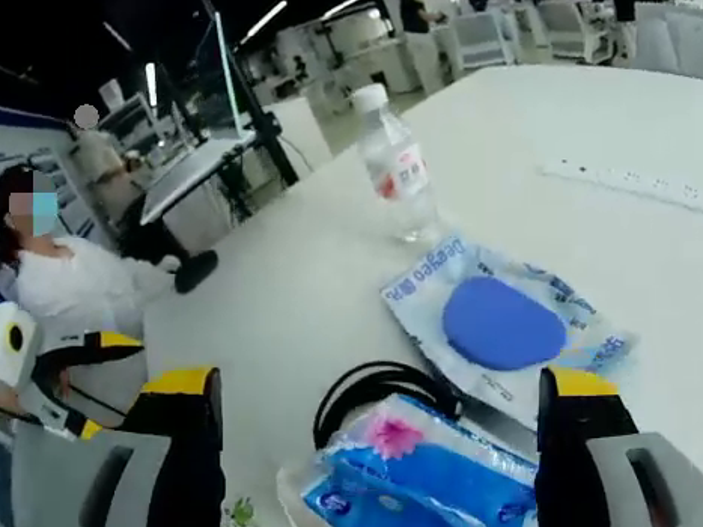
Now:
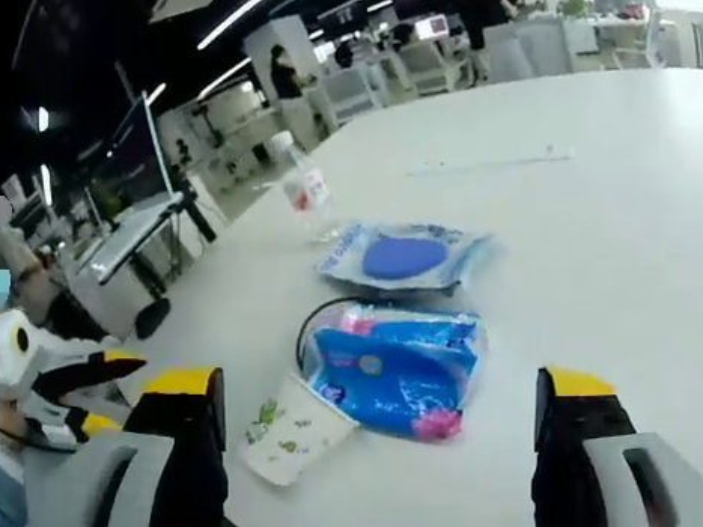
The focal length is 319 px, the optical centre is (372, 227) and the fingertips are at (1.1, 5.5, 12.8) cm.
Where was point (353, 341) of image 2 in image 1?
[373, 472]
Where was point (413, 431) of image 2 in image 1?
out of view
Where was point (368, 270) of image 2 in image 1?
[448, 330]
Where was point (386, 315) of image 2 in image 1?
[442, 433]
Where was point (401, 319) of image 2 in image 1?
[458, 450]
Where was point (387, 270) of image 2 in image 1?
[472, 345]
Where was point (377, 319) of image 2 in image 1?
[427, 437]
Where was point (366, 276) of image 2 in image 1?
[443, 339]
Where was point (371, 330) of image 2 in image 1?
[411, 449]
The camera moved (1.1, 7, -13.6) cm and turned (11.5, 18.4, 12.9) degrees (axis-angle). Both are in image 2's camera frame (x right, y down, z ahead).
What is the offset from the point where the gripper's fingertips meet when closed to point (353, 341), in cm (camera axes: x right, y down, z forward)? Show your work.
Same point in image 1: (373, 472)
Lens distortion: too large to triangulate
Estimated depth ≈ 23.9 cm
Right of the camera ≈ -1.6 cm
Down from the camera ≈ 8.9 cm
From the fingertips = (right, down, depth) - fingertips = (-1.6, 8.9, 23.9) - (1.1, 5.5, 12.8) = (-2.7, 3.4, 11.1) cm
Would the fingertips close on that exact spot? no
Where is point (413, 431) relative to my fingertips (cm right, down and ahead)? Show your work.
Same point in image 1: out of view, so can't triangulate
Estimated depth ≈ 19.7 cm
Right of the camera ≈ 2.9 cm
Down from the camera ≈ 14.9 cm
From the fingertips = (right, down, depth) - fingertips = (2.9, 14.9, 19.7) - (1.1, 5.5, 12.8) = (1.8, 9.4, 6.9) cm
Would the fingertips close on that exact spot? no
